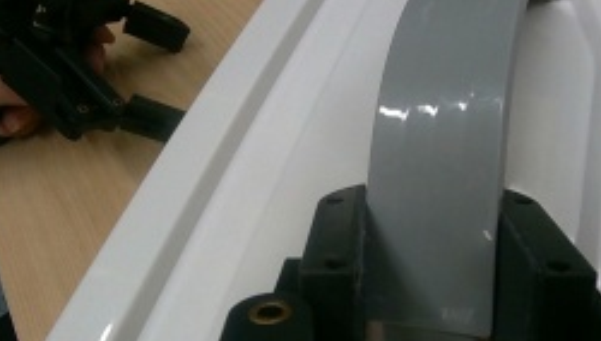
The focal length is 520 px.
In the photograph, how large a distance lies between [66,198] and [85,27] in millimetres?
105

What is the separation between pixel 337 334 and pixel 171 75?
1.137 feet

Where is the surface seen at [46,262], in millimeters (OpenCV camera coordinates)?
(-138, 52, 305)

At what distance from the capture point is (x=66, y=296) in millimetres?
288

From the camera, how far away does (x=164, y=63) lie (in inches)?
15.95

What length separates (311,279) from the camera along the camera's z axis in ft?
0.236

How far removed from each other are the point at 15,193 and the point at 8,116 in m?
0.047

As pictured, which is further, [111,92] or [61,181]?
[61,181]

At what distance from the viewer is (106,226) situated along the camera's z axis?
0.312 meters

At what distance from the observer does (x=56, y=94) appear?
0.982ft

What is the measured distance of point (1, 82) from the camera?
32.1 cm

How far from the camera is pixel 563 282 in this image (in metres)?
0.066

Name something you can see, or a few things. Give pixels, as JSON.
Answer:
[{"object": "grey handle", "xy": [448, 147]}]

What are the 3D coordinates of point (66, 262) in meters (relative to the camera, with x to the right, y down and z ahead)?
(-0.127, 0.051, 0.302)

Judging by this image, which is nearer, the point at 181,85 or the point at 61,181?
the point at 61,181

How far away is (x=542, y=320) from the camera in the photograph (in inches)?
2.68

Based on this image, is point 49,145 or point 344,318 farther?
point 49,145

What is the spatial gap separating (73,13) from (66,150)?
0.087 m
